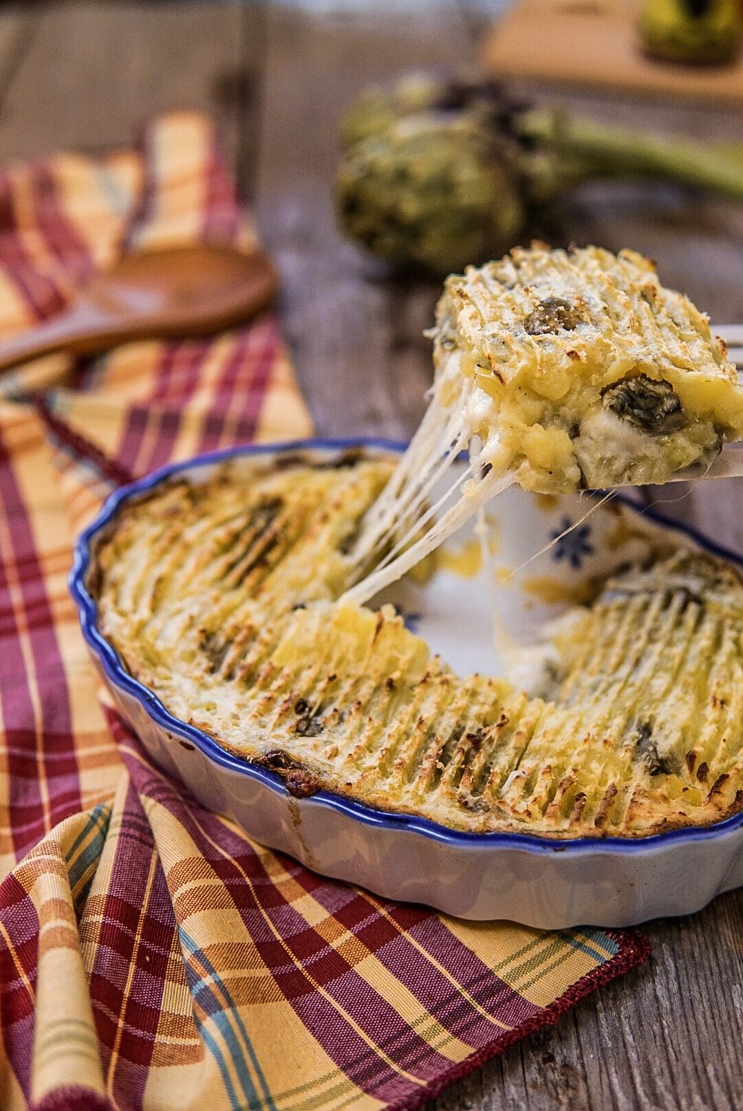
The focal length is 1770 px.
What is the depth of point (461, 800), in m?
0.477
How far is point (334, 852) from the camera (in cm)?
49.0
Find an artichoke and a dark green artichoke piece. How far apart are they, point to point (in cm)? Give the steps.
Artichoke: pixel (431, 191), depth ≈ 72.3 cm
Dark green artichoke piece: pixel (645, 405), depth ≈ 48.2 cm
Gap in the image plane ≈ 11.9 cm
Depth gap = 72.3 - 48.2 = 24.1 cm
Straight-line distance = √(gap in the image plane² + depth gap²) = √(11.9² + 24.1²) = 26.9 cm
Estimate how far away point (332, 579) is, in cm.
54.7
